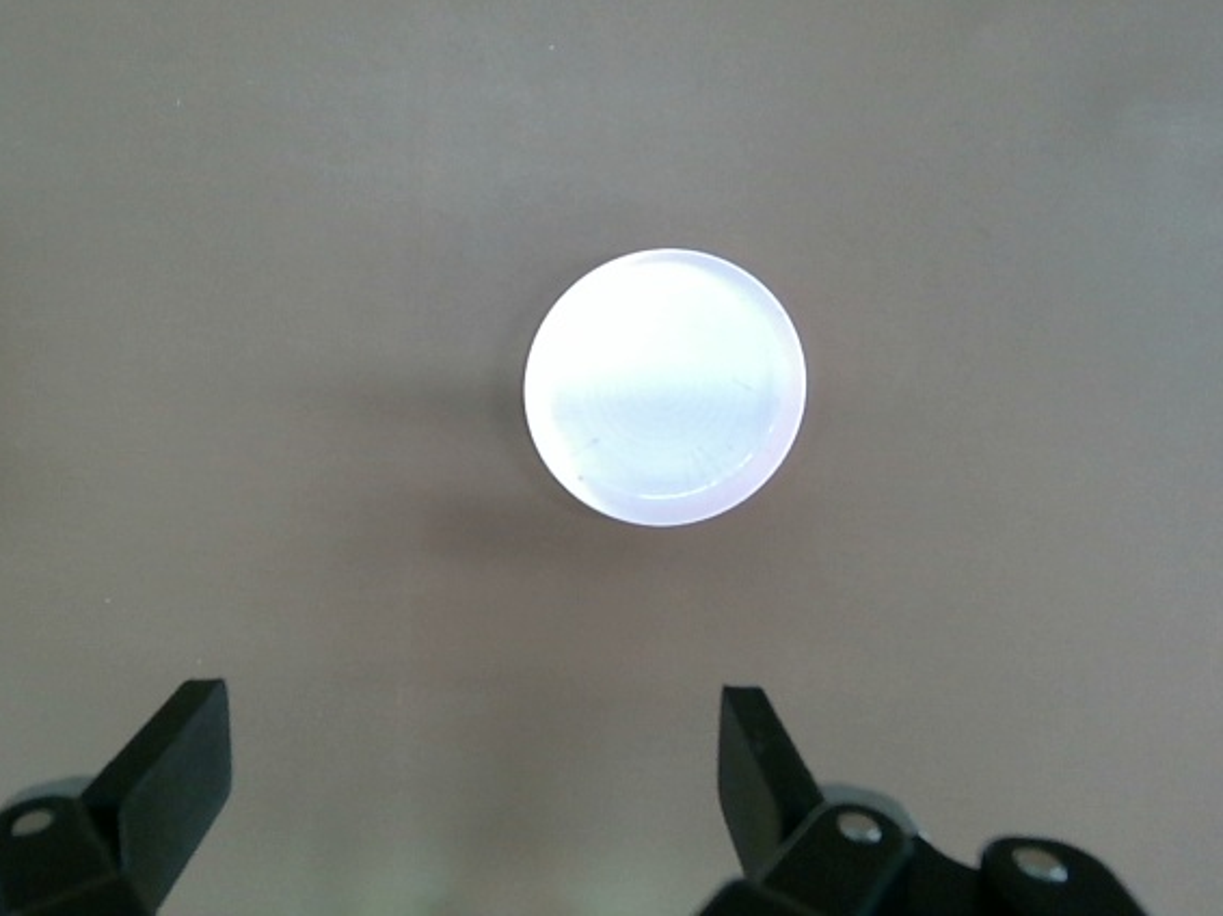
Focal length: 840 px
Does the white plate near <664, 387> measure less than 40 centimeters from side to side? Answer: yep
